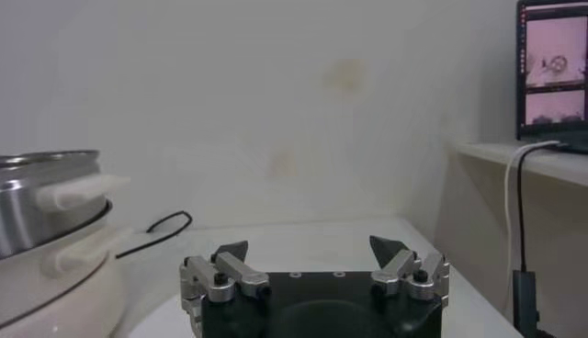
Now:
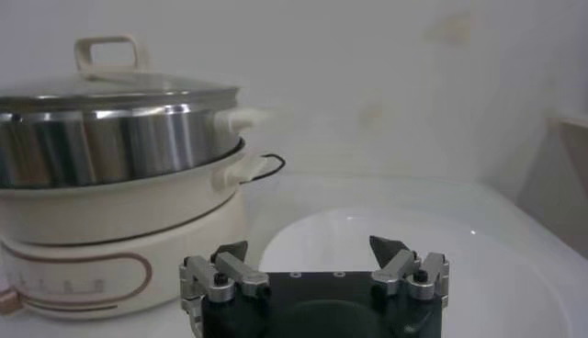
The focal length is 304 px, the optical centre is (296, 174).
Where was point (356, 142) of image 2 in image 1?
[270, 190]
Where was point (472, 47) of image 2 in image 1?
[367, 89]
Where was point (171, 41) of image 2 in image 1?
[64, 102]
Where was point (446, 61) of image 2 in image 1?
[345, 104]
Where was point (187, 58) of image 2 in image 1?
[84, 117]
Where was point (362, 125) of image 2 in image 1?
[274, 172]
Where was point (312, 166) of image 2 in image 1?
[229, 218]
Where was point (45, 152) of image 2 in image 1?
out of view
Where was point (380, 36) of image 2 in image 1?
[279, 84]
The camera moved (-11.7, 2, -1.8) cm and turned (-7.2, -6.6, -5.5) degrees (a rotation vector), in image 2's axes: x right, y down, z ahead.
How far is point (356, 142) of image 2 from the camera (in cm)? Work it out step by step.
Same point in image 1: (270, 190)
Lens distortion: small
Without the rotation = (270, 190) rotated by (7.2, 6.6, 5.5) degrees = (305, 151)
Parallax in x = 305 - 356 = -51 px
Pixels from centre = 305 - 296 = 9 px
Depth = (focal length · move right - pixels from centre · move ahead) / parallax = (304 · (-11.7) - 9 · (-1.8)) / (-51) = (-3556.8 - (-16.2)) / (-51) = -3540.6 / (-51) = 69.4 cm
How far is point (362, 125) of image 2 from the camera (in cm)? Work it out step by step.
Same point in image 1: (274, 172)
Lens distortion: small
Without the rotation = (274, 172) rotated by (7.2, 6.6, 5.5) degrees = (311, 133)
Parallax in x = 311 - 362 = -51 px
Pixels from centre = 311 - 296 = 15 px
Depth = (focal length · move right - pixels from centre · move ahead) / parallax = (304 · (-11.7) - 15 · (-1.8)) / (-51) = (-3556.8 - (-27)) / (-51) = -3529.8 / (-51) = 69.2 cm
